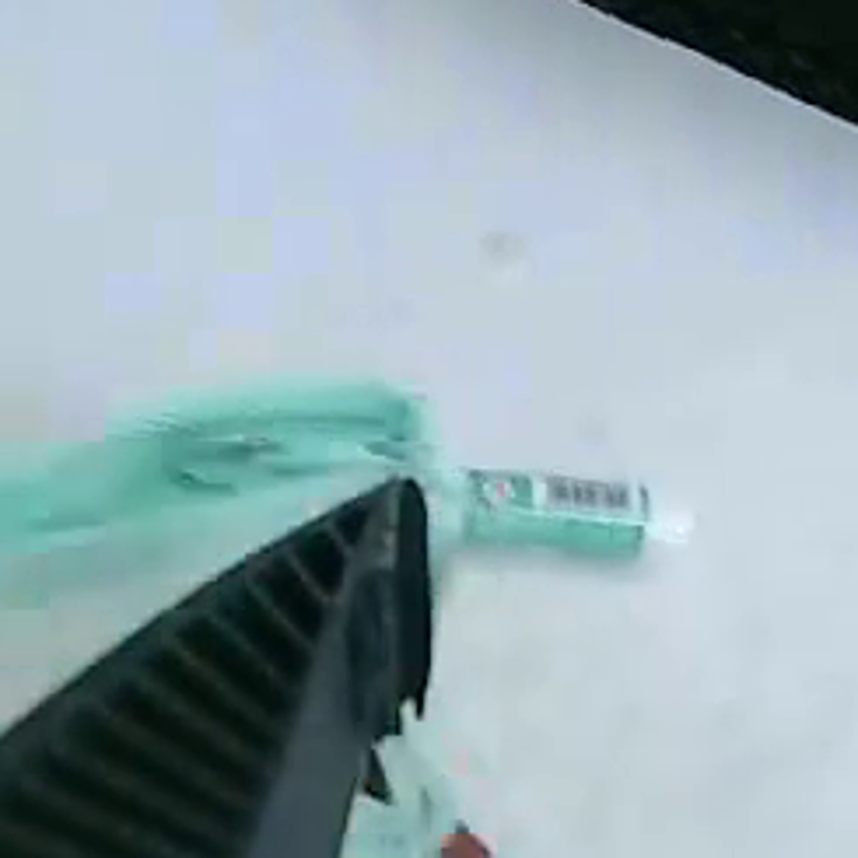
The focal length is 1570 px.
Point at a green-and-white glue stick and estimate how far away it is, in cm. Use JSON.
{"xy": [516, 509], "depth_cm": 40.6}
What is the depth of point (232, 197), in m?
0.479
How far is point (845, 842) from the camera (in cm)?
37.5
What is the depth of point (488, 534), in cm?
40.4
